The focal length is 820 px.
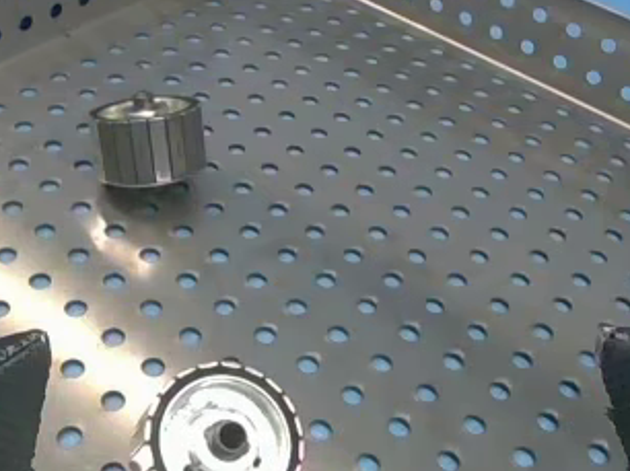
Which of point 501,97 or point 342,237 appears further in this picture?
point 501,97

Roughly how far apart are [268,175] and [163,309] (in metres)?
0.079

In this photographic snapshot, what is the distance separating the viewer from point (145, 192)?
290 mm

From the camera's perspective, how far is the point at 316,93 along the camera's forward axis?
357mm

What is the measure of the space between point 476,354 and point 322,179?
92 mm

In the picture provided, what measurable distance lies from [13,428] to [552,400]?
0.204 m

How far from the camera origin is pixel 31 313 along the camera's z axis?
0.240 meters

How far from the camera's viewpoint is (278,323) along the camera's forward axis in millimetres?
257

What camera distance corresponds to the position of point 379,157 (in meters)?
0.332

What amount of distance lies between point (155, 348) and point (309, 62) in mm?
181

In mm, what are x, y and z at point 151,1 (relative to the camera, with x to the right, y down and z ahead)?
(-79, -112, 388)

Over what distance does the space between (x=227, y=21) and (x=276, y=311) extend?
0.181 metres

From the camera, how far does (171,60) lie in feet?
1.166

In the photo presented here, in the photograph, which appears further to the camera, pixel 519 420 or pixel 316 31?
pixel 316 31

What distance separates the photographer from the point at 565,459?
0.788 ft

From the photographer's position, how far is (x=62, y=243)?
0.866 feet

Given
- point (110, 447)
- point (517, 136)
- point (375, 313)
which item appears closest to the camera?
point (110, 447)

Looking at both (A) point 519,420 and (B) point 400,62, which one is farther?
(B) point 400,62

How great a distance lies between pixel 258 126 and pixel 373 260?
0.269 feet

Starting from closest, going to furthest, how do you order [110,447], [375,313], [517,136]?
[110,447]
[375,313]
[517,136]

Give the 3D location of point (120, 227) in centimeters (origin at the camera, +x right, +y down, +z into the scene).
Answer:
(-6.7, -0.3, 27.5)

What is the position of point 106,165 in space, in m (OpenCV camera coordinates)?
(-0.073, -0.024, 0.279)

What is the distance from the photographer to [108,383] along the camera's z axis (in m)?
0.228
